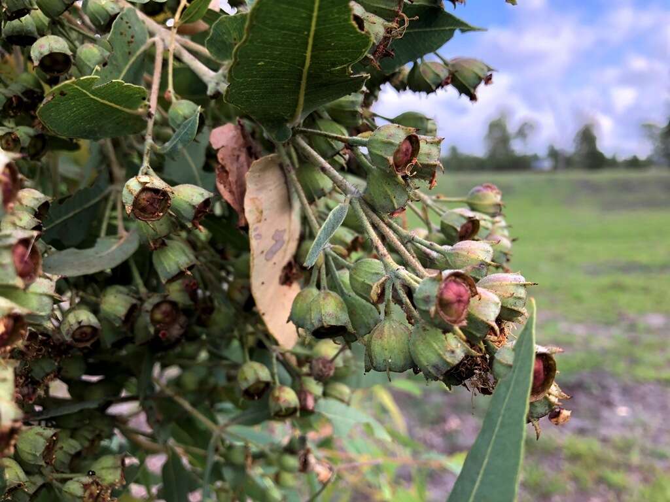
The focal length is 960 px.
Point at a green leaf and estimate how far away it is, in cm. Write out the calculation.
Position in the image: (93, 108)
Endpoints: (37, 110), (144, 107)
Apparent span = √((144 - 37)² + (110 - 107)²) = 107 px
Real span ≈ 3.0 cm
Distance from the camera = focal length × real span / apparent span = 960 × 3.0 / 107 = 26.9 cm
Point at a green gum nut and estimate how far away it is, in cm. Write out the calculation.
Position in the image: (436, 351)
Endpoints: (409, 338), (459, 361)
Apparent span = √((459 - 409)² + (361 - 338)²) = 55 px
Real span ≈ 1.3 cm
Distance from the camera = focal length × real span / apparent span = 960 × 1.3 / 55 = 22.7 cm
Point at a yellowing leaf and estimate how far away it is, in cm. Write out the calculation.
Position in the image: (272, 246)
Endpoints: (265, 156), (281, 346)
Apparent span = √((281 - 265)² + (346 - 156)²) = 191 px
Real span ≈ 5.6 cm
Distance from the camera = focal length × real span / apparent span = 960 × 5.6 / 191 = 28.1 cm
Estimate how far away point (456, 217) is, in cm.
29.6
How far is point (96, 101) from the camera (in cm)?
26.6
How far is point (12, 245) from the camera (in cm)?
20.5
